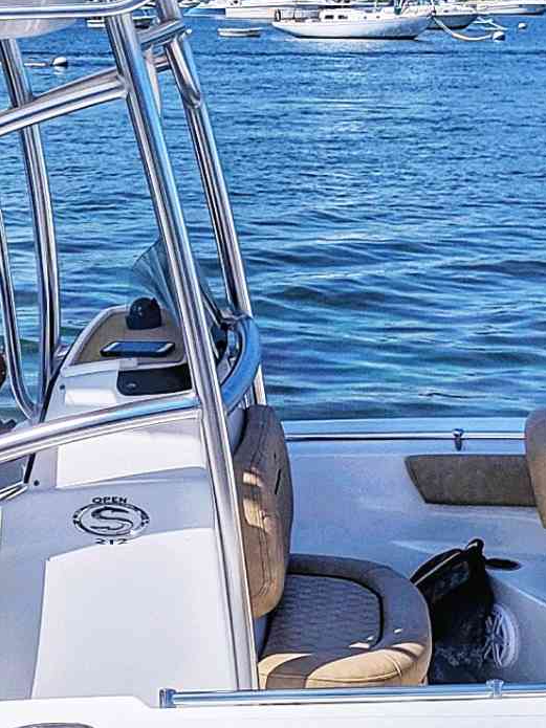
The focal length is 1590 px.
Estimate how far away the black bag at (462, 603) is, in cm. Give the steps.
Edges: (472, 540), (471, 684)
True size ≈ 35.7 cm
Size in the image = √((472 − 471)² + (684 − 540)²) = 144 px
Distance = focal length × true size / size in the image = 1590 × 35.7 / 144 = 394.2 cm
